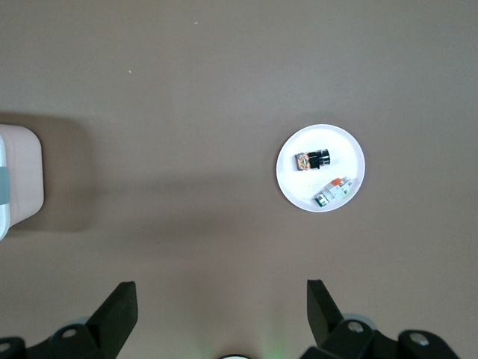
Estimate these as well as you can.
I need the width of the white plate. Use centimeters.

18.5 cm.

